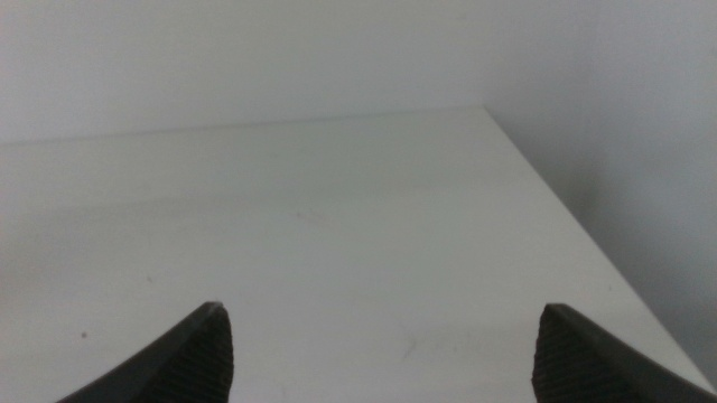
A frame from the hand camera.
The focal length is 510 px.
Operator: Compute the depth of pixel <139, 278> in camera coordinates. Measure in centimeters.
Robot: That's 38.9 centimeters.
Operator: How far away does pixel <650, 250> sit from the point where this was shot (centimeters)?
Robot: 55.6 centimeters or so.
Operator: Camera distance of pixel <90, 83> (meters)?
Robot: Depth: 0.598 meters.
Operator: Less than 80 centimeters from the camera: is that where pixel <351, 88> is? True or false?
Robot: True
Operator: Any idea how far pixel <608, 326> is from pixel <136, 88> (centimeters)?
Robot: 55.0 centimeters
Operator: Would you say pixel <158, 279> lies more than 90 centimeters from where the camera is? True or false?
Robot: False
